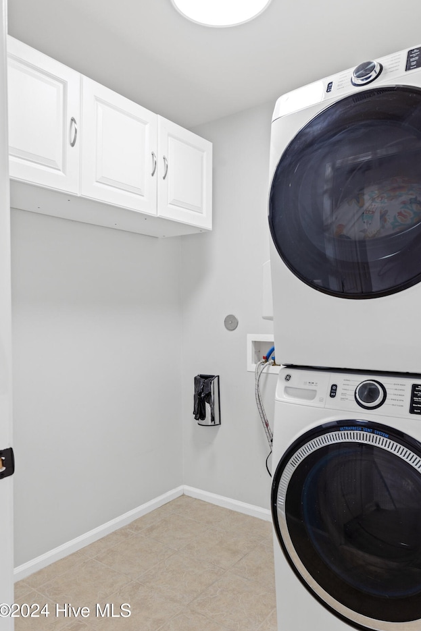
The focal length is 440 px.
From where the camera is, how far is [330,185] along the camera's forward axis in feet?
4.30

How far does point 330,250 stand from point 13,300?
1.56 m

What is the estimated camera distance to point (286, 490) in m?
1.35

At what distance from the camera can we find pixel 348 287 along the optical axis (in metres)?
1.29

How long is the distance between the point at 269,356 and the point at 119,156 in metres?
1.39

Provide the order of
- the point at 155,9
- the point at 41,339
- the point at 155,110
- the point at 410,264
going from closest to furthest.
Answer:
1. the point at 410,264
2. the point at 155,9
3. the point at 41,339
4. the point at 155,110

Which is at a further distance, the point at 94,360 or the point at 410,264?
the point at 94,360

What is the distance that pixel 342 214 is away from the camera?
51.0 inches

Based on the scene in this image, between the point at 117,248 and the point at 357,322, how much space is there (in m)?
1.77

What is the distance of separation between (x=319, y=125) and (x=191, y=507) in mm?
2448

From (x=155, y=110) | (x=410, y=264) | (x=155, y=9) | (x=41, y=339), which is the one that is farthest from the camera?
(x=155, y=110)

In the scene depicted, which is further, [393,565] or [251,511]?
[251,511]

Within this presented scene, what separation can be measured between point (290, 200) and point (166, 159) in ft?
4.08

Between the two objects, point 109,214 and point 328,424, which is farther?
point 109,214

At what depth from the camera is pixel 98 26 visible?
1929mm

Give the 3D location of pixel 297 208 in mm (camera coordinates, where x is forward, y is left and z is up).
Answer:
(1373, -271, 332)

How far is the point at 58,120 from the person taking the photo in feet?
6.15

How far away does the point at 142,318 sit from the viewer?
2.84 meters

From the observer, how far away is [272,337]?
268cm

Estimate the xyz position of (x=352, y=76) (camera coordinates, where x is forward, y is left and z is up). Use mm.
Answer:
(1287, -414, 697)

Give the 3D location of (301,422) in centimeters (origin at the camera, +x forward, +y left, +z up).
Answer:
(135, -28, -33)

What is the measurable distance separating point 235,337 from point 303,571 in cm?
166

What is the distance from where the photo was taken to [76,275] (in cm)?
244
